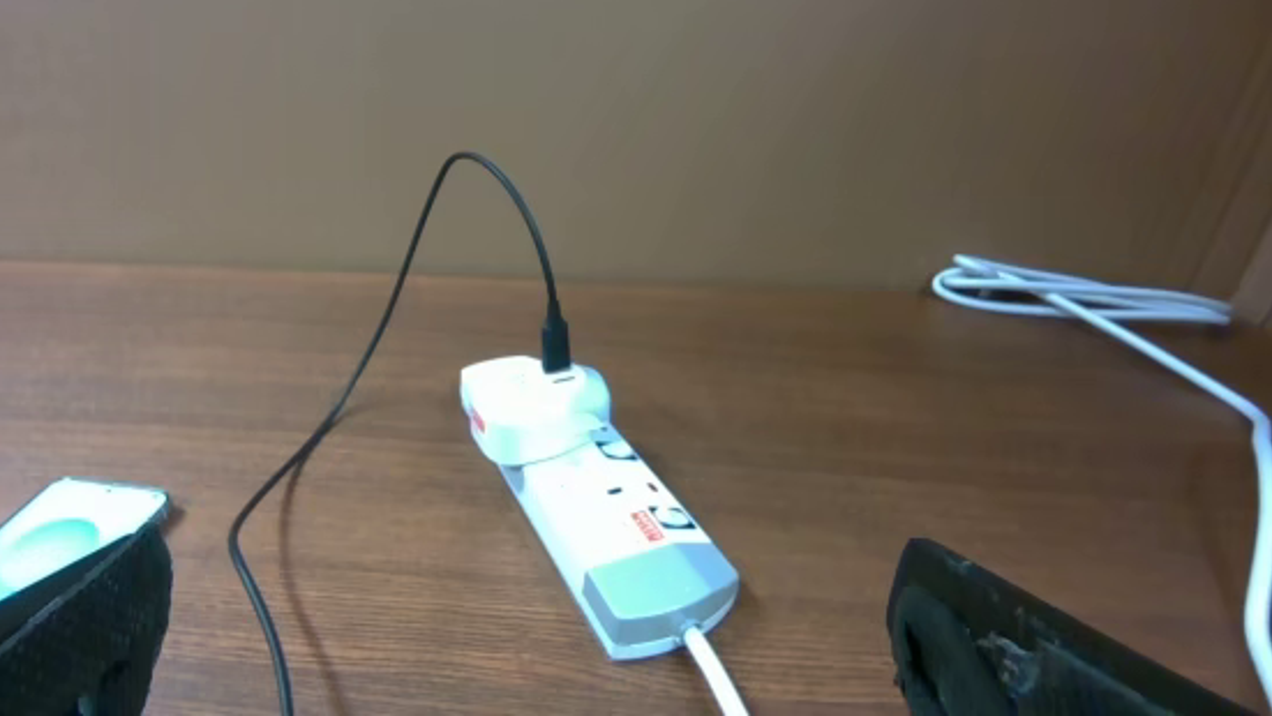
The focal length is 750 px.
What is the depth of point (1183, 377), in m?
0.523
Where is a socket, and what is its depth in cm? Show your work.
Position in the image: (596, 497)
Endpoints: (535, 531), (645, 463)
Span in the image = sqrt((645 - 535)^2 + (531 - 463)^2) = 129 px
Physical span ≈ 6.6 cm
Depth = focal length * physical span / span in the image = 750 * 6.6 / 129 = 38.4 cm
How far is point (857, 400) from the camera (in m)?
0.486
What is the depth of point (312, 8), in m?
0.572
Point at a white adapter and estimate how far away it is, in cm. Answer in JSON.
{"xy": [539, 405], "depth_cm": 36.8}
